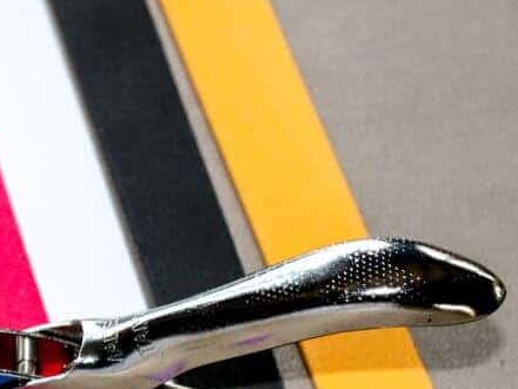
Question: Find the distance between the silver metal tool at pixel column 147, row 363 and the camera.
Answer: 457mm.

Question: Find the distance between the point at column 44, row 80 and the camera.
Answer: 532mm.

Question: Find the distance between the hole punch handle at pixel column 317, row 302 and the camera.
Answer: 442mm.

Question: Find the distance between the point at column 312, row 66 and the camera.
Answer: 538mm.

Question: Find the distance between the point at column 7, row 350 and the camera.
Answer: 468mm.

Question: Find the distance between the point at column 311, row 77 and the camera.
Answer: 537mm.

